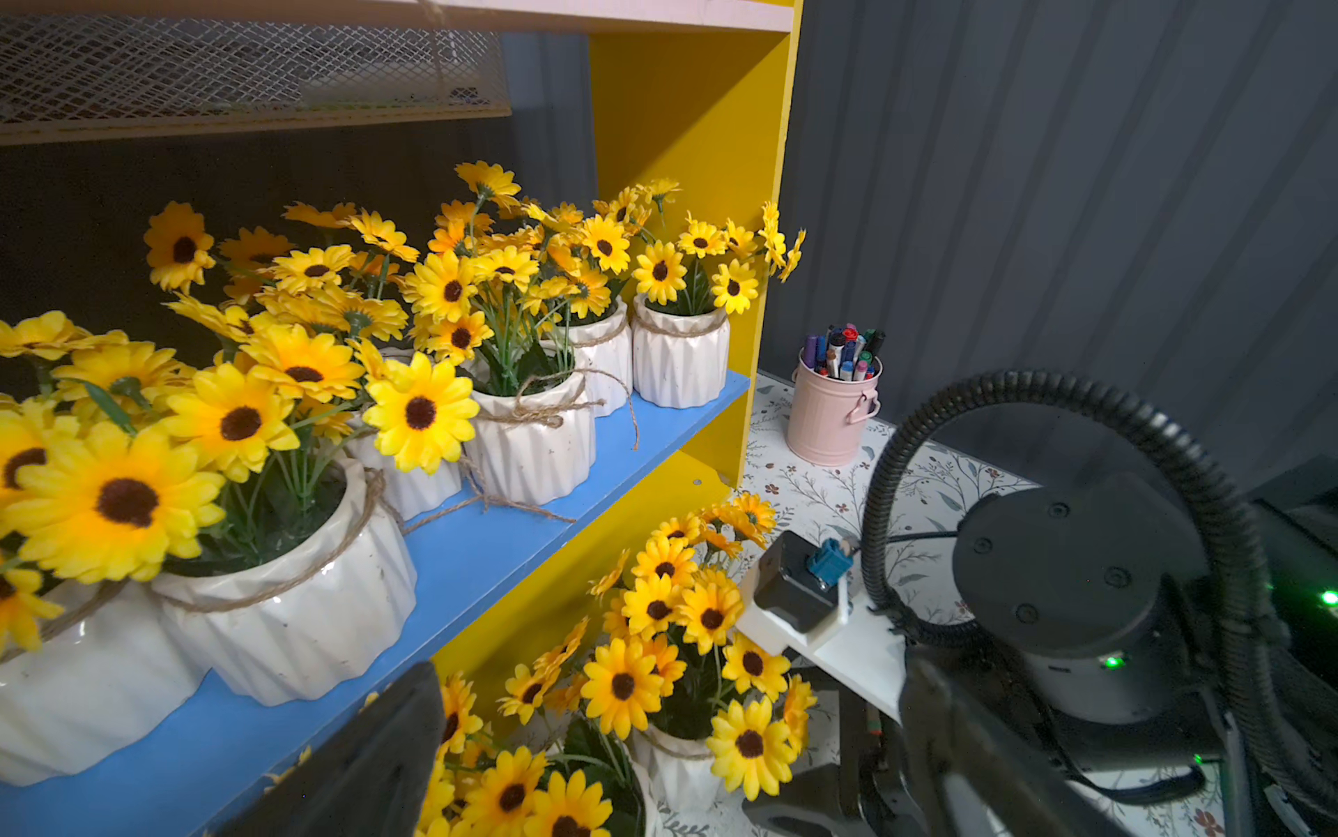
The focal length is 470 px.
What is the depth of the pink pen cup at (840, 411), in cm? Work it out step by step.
Real size ≈ 9.5 cm
Edges: (791, 408), (875, 414)
Apparent size = √((875 − 791)² + (414 − 408)²) = 84 px
Depth = focal length × real size / apparent size = 470 × 9.5 / 84 = 53.2 cm
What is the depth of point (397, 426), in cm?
16.1
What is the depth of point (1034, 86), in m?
0.471
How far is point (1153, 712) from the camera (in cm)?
13.9
